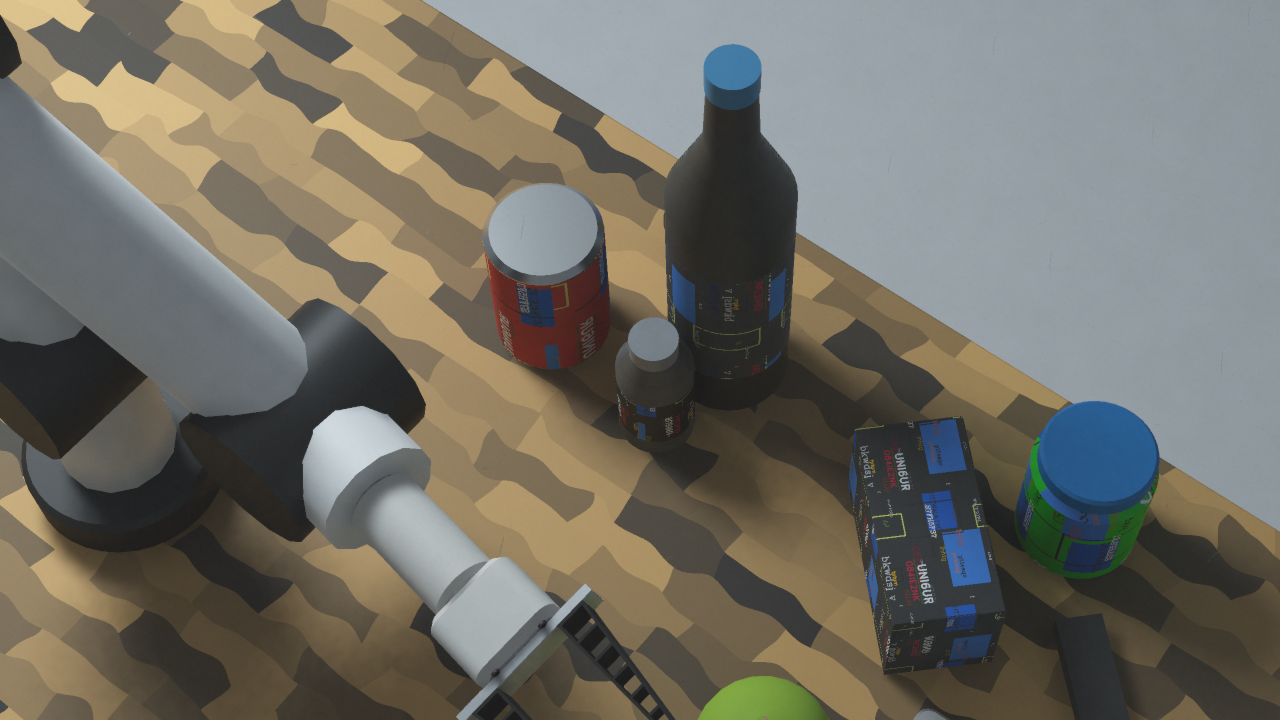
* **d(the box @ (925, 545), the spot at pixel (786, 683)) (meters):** 0.11
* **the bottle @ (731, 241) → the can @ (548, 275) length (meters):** 0.14
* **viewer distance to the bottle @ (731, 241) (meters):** 1.18
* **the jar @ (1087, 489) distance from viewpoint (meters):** 1.19
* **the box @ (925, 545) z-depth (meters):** 1.21
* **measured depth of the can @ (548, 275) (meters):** 1.26
